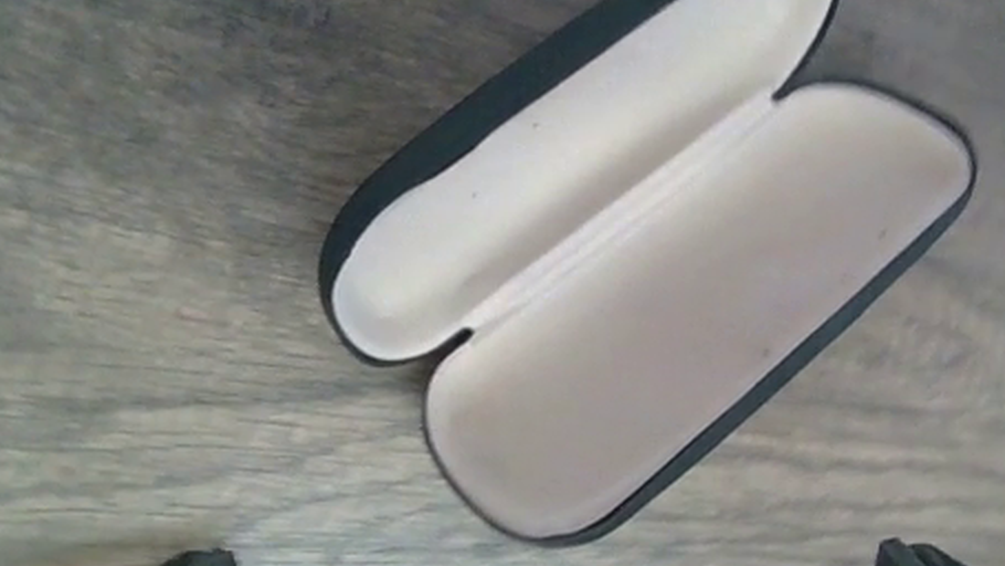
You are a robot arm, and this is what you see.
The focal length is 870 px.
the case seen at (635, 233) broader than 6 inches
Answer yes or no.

No

